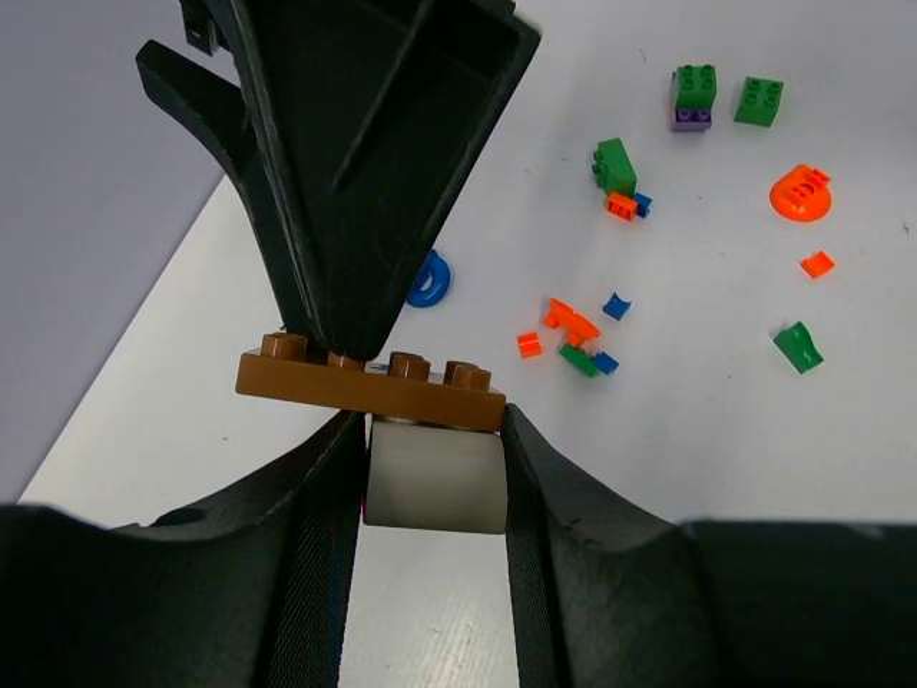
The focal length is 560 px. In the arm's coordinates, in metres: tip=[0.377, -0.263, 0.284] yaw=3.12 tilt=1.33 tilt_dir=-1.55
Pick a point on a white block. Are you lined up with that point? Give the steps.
White block: pixel (434, 485)
Going straight down, the gripper lands at: (434, 414)
Error right in the picture ≈ 0.005 m
Error up in the picture ≈ -0.023 m
Picture right, in the arm's axes = (cos(yaw), sin(yaw)) = (cos(3.12), sin(3.12)) = (-1.000, 0.022)
Picture up, in the arm's axes = (-sin(yaw), cos(yaw)) = (-0.022, -1.000)
Move = error right × picture right + error up × picture up = 0.005 × (-1.000, 0.022) + (-0.023) × (-0.022, -1.000) = (-0.004, 0.023) m
Target = tip + move = (0.377, -0.263) + (-0.004, 0.023) = (0.373, -0.240) m
Length of the move = √((-0.004)² + 0.023²) = 0.023 m
Lined up (within 0.02 m)? 0.023 ≥ 0.02, so no
